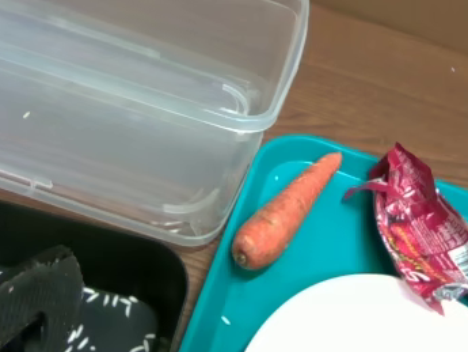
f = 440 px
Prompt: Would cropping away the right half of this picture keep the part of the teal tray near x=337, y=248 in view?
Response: no

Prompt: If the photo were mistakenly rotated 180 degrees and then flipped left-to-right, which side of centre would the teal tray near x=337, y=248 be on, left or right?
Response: right

